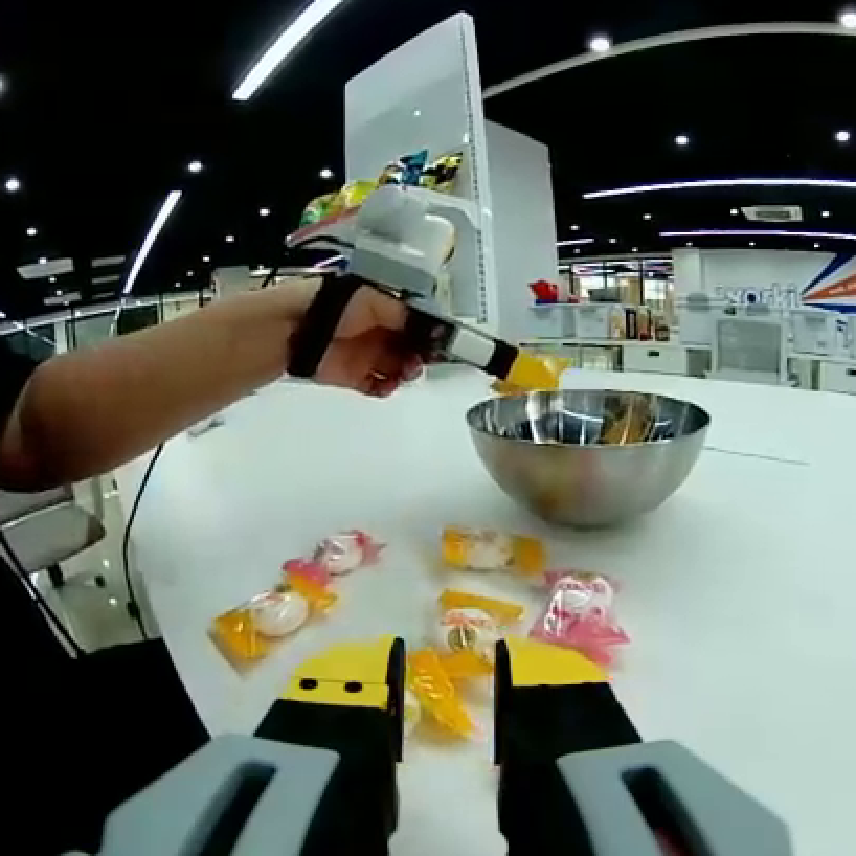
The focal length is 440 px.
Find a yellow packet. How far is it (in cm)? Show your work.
Location: (467, 549)
Opposite edges: (441, 545), (543, 557)
Size in pixels = √((543 − 441)² + (557 − 545)²) = 103 px
Actual size ≈ 7.2 cm
Depth = focal length × actual size ÷ size in pixels = 440 × 7.2 ÷ 103 = 30.8 cm
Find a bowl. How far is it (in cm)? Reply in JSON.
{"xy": [584, 457], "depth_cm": 26.0}
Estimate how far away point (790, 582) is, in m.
0.21
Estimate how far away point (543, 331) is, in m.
2.98
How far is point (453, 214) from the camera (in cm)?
121.2
